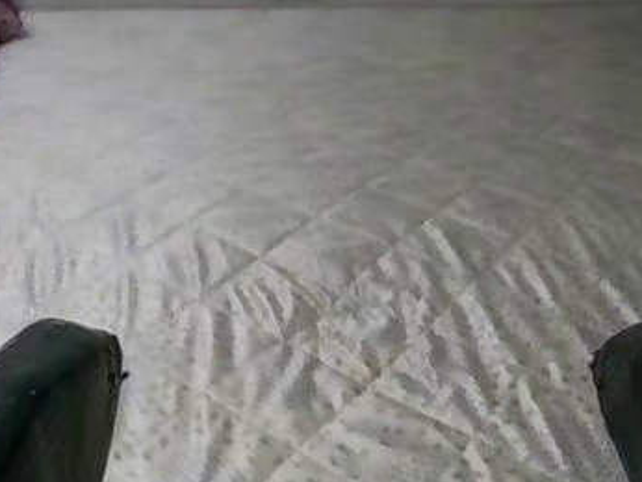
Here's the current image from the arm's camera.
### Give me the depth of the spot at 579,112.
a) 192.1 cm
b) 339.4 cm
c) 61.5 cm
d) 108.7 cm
d

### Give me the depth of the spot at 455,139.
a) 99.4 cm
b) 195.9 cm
a

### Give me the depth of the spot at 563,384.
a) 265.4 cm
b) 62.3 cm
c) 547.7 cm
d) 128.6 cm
b

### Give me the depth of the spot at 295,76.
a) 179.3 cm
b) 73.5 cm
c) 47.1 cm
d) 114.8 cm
d

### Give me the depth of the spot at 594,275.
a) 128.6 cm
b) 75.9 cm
b

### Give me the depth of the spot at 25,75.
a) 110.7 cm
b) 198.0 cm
a

